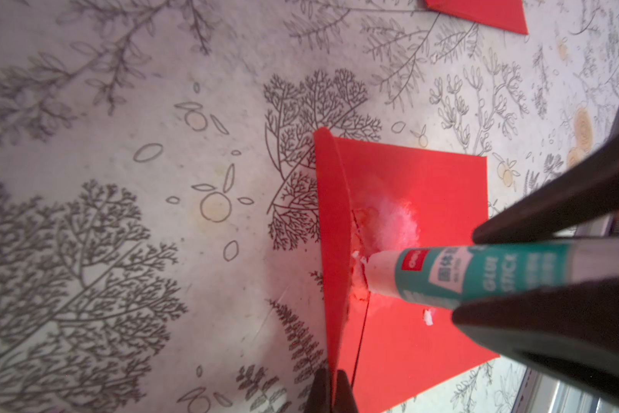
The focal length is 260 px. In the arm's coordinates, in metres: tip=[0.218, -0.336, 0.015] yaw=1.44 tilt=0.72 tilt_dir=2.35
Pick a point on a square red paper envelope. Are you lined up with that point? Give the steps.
Square red paper envelope: pixel (397, 355)
Where the gripper would land, going straight down: (333, 373)
Offset right in the image ~ 0.030 m
Offset up in the image ~ 0.001 m
Image right, in the arm's axes = (cos(yaw), sin(yaw)) = (cos(1.44), sin(1.44)) = (0.130, 0.991)
Image up, in the arm's axes = (-sin(yaw), cos(yaw)) = (-0.991, 0.130)
Move = offset right * image right + offset up * image up = 0.030 * (0.130, 0.991) + 0.001 * (-0.991, 0.130) = (0.003, 0.030) m
Goal = tip + move = (0.218, -0.336) + (0.003, 0.030) = (0.221, -0.306) m
Length of the move = sqrt(0.003**2 + 0.030**2) = 0.030 m
Lined up (within 0.02 m)? 0.030 >= 0.02, so no
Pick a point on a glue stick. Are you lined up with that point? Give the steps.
Glue stick: pixel (437, 277)
Where the gripper would land, going straight down: (333, 373)
Offset right in the image ~ 0.009 m
Offset up in the image ~ 0.037 m
Image right, in the arm's axes = (cos(yaw), sin(yaw)) = (cos(1.44), sin(1.44)) = (0.130, 0.991)
Image up, in the arm's axes = (-sin(yaw), cos(yaw)) = (-0.991, 0.130)
Move = offset right * image right + offset up * image up = 0.009 * (0.130, 0.991) + 0.037 * (-0.991, 0.130) = (-0.035, 0.014) m
Goal = tip + move = (0.218, -0.336) + (-0.035, 0.014) = (0.183, -0.322) m
Length of the move = sqrt((-0.035)**2 + 0.014**2) = 0.038 m
Lined up (within 0.02 m)? 0.038 >= 0.02, so no
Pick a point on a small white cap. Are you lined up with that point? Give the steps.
Small white cap: pixel (381, 262)
Where the gripper would land, going straight down: (333, 373)
Offset right in the image ~ 0.012 m
Offset up in the image ~ 0.040 m
Image right, in the arm's axes = (cos(yaw), sin(yaw)) = (cos(1.44), sin(1.44)) = (0.130, 0.991)
Image up, in the arm's axes = (-sin(yaw), cos(yaw)) = (-0.991, 0.130)
Move = offset right * image right + offset up * image up = 0.012 * (0.130, 0.991) + 0.040 * (-0.991, 0.130) = (-0.038, 0.017) m
Goal = tip + move = (0.218, -0.336) + (-0.038, 0.017) = (0.180, -0.319) m
Length of the move = sqrt((-0.038)**2 + 0.017**2) = 0.042 m
Lined up (within 0.02 m)? 0.042 >= 0.02, so no
